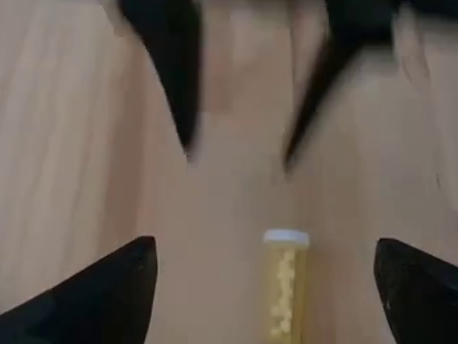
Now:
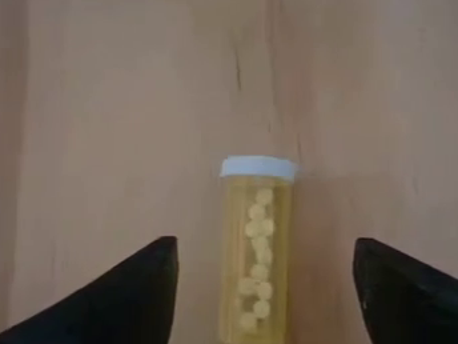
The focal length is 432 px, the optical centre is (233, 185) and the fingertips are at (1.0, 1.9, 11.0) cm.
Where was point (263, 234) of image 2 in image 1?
[288, 278]
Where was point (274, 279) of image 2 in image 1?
[294, 307]
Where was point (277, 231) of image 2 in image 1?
[296, 277]
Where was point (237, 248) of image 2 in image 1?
[272, 287]
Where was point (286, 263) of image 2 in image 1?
[302, 298]
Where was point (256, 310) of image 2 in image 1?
[281, 326]
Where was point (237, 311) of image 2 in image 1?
[270, 326]
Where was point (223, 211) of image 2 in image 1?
[263, 267]
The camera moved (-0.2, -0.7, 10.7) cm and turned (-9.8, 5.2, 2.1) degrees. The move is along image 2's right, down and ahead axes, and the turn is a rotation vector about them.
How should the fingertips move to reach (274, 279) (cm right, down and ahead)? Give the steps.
Match in image 1: (294, 307)
Lens distortion: small
Without the rotation = (294, 307) rotated by (9.8, -5.2, -2.1) degrees = (256, 228)
Parallax in y = 228 − 279 = -51 px
Pixels from centre = 228 − 185 = 43 px
Depth = (focal length × move down − pixels from centre × move ahead) ÷ parallax = (432 × (-0.7) − 43 × 10.7) ÷ (-51) = (-302.4 − 460.1) ÷ (-51) = -762.5 ÷ (-51) = 15.0 cm
Right of the camera = (x − centre x) × depth ÷ focal length = (274 − 233) × 15.0 ÷ 432 = 1.4 cm
Down from the camera = (y − centre y) × depth ÷ focal length = (279 − 185) × 15.0 ÷ 432 = 3.3 cm
From the fingertips = (right, down, depth) − fingertips = (1.4, 3.3, 15.0) − (1.0, 1.9, 11.0) = (0.4, 1.4, 4.0) cm
Is that point where the fingertips would close? no
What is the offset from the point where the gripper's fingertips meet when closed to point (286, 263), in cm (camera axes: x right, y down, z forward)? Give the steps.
Match in image 1: (302, 298)
Lens distortion: small
Without the rotation = (302, 298) rotated by (9.8, -5.2, -2.1) degrees = (263, 219)
Parallax in y = 219 − 263 = -44 px
Pixels from centre = 219 − 185 = 34 px
Depth = (focal length × move down − pixels from centre × move ahead) ÷ parallax = (432 × (-0.7) − 34 × 10.7) ÷ (-44) = (-302.4 − 363.8) ÷ (-44) = -666.2 ÷ (-44) = 15.1 cm
Right of the camera = (x − centre x) × depth ÷ focal length = (286 − 233) × 15.1 ÷ 432 = 1.9 cm
Down from the camera = (y − centre y) × depth ÷ focal length = (263 − 185) × 15.1 ÷ 432 = 2.7 cm
From the fingertips = (right, down, depth) − fingertips = (1.9, 2.7, 15.1) − (1.0, 1.9, 11.0) = (0.9, 0.8, 4.1) cm
Is that point where the fingertips would close? no
